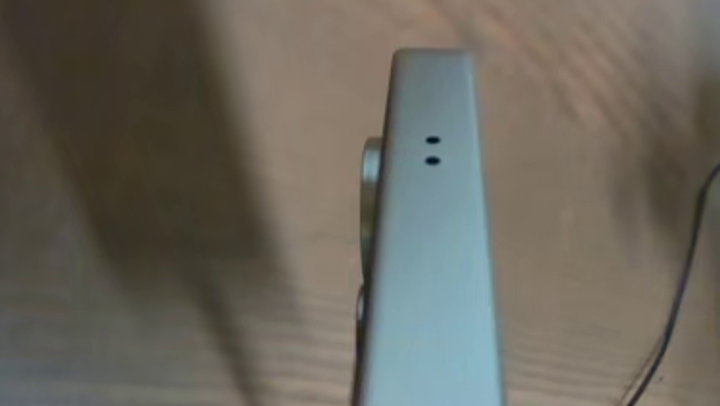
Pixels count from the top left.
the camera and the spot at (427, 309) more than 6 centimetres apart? yes
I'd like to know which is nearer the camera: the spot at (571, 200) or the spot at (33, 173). the spot at (33, 173)
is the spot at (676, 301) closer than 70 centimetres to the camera yes
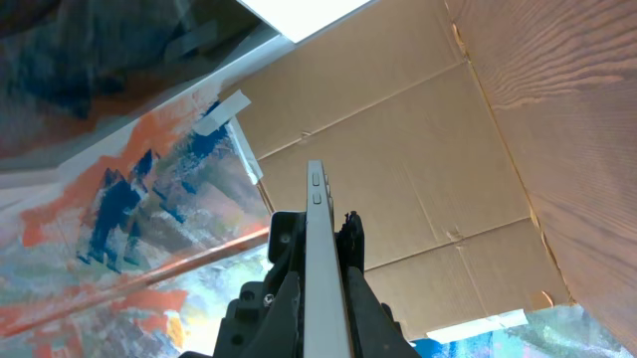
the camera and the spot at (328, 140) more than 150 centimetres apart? no
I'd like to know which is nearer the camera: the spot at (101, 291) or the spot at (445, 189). the spot at (445, 189)
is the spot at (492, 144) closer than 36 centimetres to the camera no
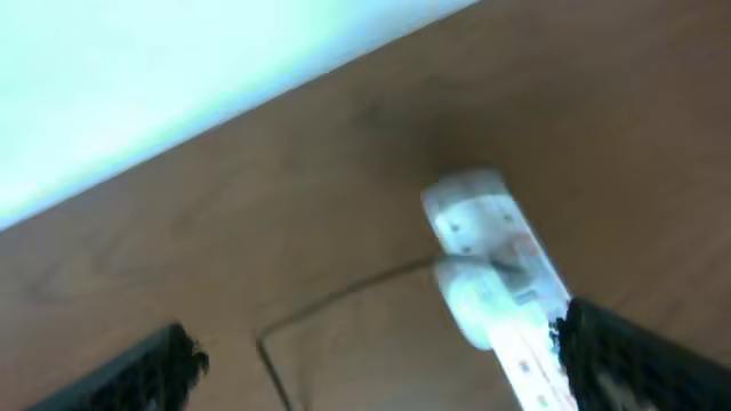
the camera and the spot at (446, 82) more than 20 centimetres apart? yes
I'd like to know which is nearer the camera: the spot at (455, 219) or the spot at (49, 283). the spot at (455, 219)
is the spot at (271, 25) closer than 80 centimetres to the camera yes
